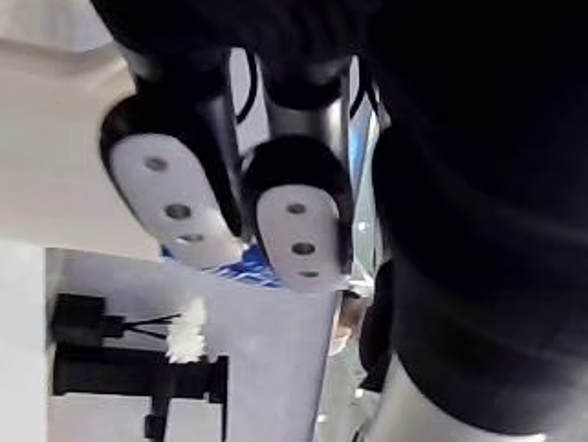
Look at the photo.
Operator: does the camera sit more than 3 in from the spot at column 22, row 77
True or false?
Robot: true
Operator: does the camera sit more than 50 in from the spot at column 48, row 375
True or false?
Robot: false
Operator: does the camera sit more than 13 in from the spot at column 59, row 85
True or false?
Robot: false
Operator: does the camera sit more than 40 in from the spot at column 112, row 351
True or false?
Robot: false
Operator: does the camera sit more than 32 in from the spot at column 2, row 312
True or false?
Robot: false
Operator: does the camera sit more than 50 in from the spot at column 343, row 389
True or false?
Robot: false
